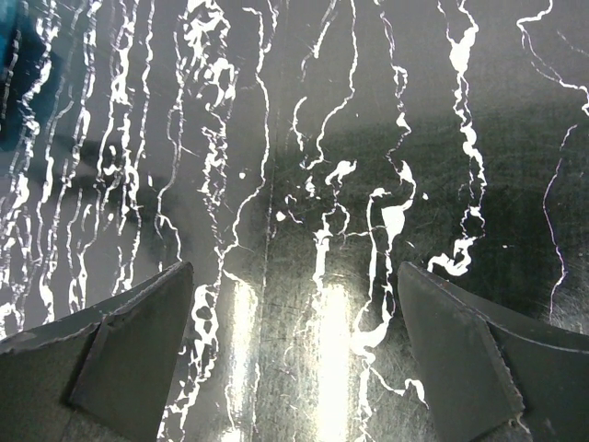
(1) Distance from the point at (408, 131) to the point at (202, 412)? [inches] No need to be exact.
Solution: 10
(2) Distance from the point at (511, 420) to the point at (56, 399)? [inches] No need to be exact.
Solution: 3
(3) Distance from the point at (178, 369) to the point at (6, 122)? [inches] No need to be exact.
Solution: 17
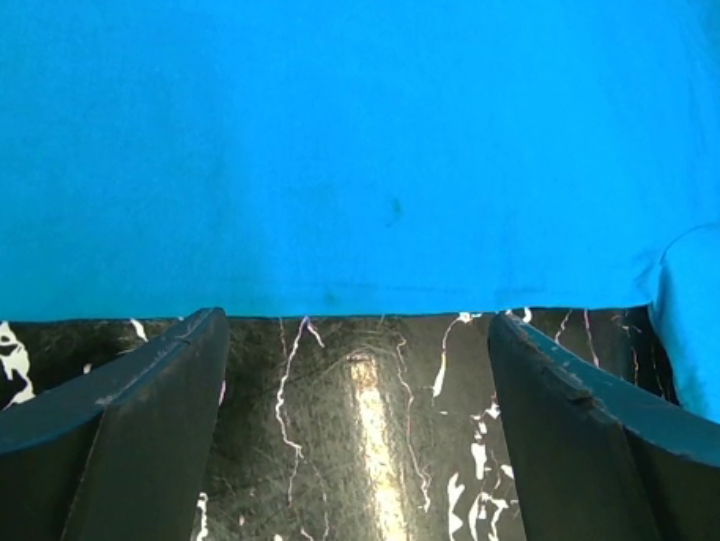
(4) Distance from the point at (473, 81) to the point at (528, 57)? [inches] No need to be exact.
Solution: 2
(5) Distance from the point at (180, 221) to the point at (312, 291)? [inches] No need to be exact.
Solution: 2
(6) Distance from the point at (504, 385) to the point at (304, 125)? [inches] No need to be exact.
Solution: 6
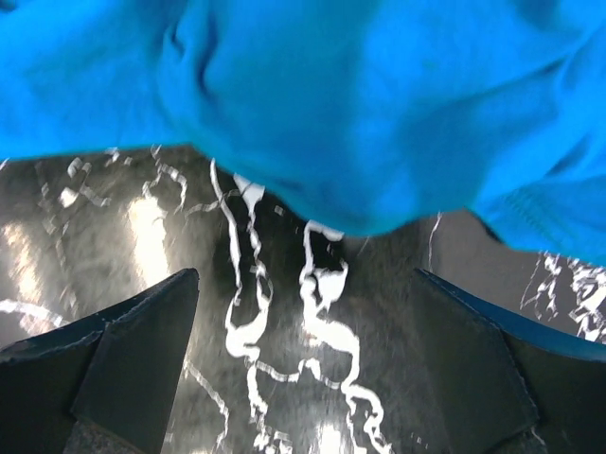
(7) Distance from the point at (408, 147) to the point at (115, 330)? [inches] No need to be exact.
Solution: 4
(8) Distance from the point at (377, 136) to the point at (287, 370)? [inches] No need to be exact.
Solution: 5
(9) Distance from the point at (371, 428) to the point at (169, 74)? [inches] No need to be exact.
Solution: 8
